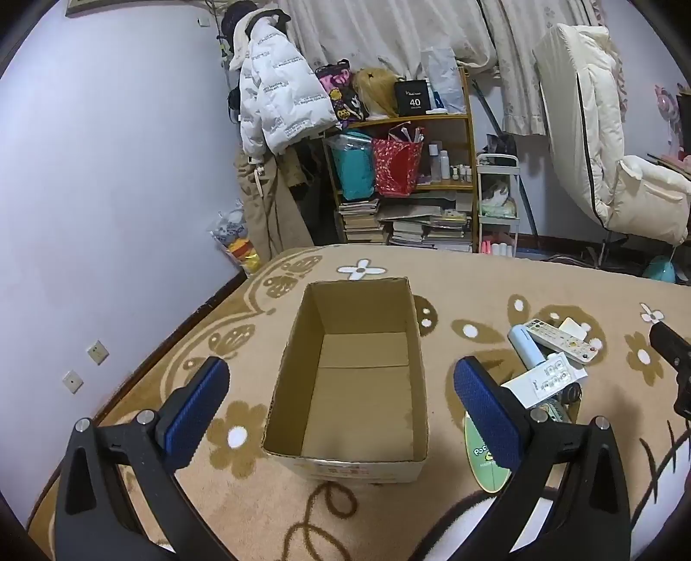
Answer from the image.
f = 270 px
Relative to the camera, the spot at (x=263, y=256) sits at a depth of 1328 mm.
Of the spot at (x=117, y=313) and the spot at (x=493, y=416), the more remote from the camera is the spot at (x=117, y=313).
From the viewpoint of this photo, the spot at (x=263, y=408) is 339 mm away.
